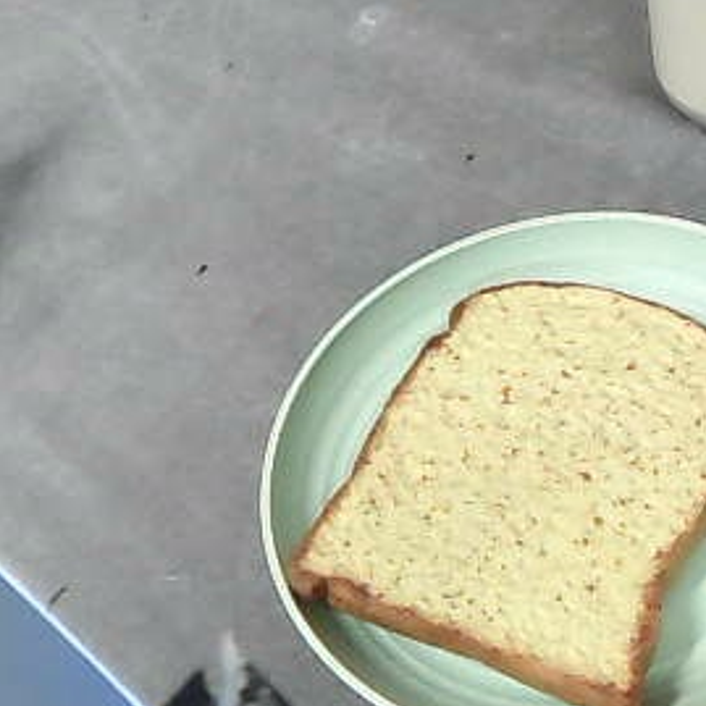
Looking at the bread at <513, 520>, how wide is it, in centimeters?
11.1
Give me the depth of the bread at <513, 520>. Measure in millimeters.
377
